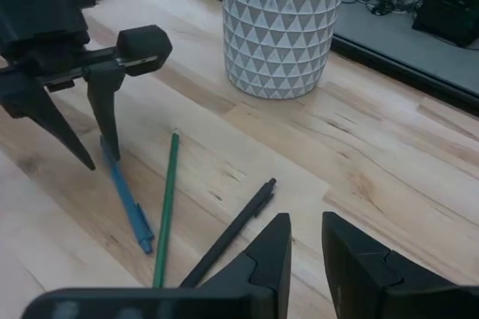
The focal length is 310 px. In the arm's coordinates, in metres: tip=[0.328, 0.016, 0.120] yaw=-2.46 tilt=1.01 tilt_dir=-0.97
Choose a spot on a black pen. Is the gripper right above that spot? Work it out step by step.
Black pen: pixel (264, 195)
Where the gripper would land: (268, 312)
Error right in the image ~ -0.006 m
Error up in the image ~ 0.100 m
Image right, in the arm's axes = (cos(yaw), sin(yaw)) = (cos(-2.46), sin(-2.46)) = (-0.777, -0.630)
Image up, in the arm's axes = (-sin(yaw), cos(yaw)) = (0.630, -0.777)
Move = error right * image right + error up * image up = -0.006 * (-0.777, -0.630) + 0.100 * (0.630, -0.777) = (0.068, -0.074) m
New position = tip + move = (0.328, 0.016) + (0.068, -0.074) = (0.396, -0.058) m
Distance to move = sqrt(0.068**2 + (-0.074)**2) = 0.100 m
Lined up (within 0.02 m)? 0.100 >= 0.02, so no
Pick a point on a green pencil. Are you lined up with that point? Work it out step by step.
Green pencil: pixel (170, 176)
Where the gripper would land: (268, 312)
Error right in the image ~ -0.096 m
Error up in the image ~ 0.119 m
Image right, in the arm's axes = (cos(yaw), sin(yaw)) = (cos(-2.46), sin(-2.46)) = (-0.777, -0.630)
Image up, in the arm's axes = (-sin(yaw), cos(yaw)) = (0.630, -0.777)
Move = error right * image right + error up * image up = -0.096 * (-0.777, -0.630) + 0.119 * (0.630, -0.777) = (0.150, -0.032) m
New position = tip + move = (0.328, 0.016) + (0.150, -0.032) = (0.478, -0.016) m
Distance to move = sqrt(0.150**2 + (-0.032)**2) = 0.153 m
Lined up (within 0.02 m)? 0.153 >= 0.02, so no
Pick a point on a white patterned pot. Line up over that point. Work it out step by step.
White patterned pot: pixel (277, 29)
Where the gripper would land: (268, 312)
Error right in the image ~ -0.003 m
Error up in the image ~ 0.249 m
Image right, in the arm's axes = (cos(yaw), sin(yaw)) = (cos(-2.46), sin(-2.46)) = (-0.777, -0.630)
Image up, in the arm's axes = (-sin(yaw), cos(yaw)) = (0.630, -0.777)
Move = error right * image right + error up * image up = -0.003 * (-0.777, -0.630) + 0.249 * (0.630, -0.777) = (0.159, -0.192) m
New position = tip + move = (0.328, 0.016) + (0.159, -0.192) = (0.487, -0.176) m
Distance to move = sqrt(0.159**2 + (-0.192)**2) = 0.249 m
Lined up to begin with (within 0.02 m)? 0.249 >= 0.02, so no
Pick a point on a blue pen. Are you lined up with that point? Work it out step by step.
Blue pen: pixel (137, 217)
Where the gripper would land: (268, 312)
Error right in the image ~ -0.113 m
Error up in the image ~ 0.074 m
Image right, in the arm's axes = (cos(yaw), sin(yaw)) = (cos(-2.46), sin(-2.46)) = (-0.777, -0.630)
Image up, in the arm's axes = (-sin(yaw), cos(yaw)) = (0.630, -0.777)
Move = error right * image right + error up * image up = -0.113 * (-0.777, -0.630) + 0.074 * (0.630, -0.777) = (0.134, 0.014) m
New position = tip + move = (0.328, 0.016) + (0.134, 0.014) = (0.462, 0.030) m
Distance to move = sqrt(0.134**2 + 0.014**2) = 0.135 m
Lined up (within 0.02 m)? 0.135 >= 0.02, so no
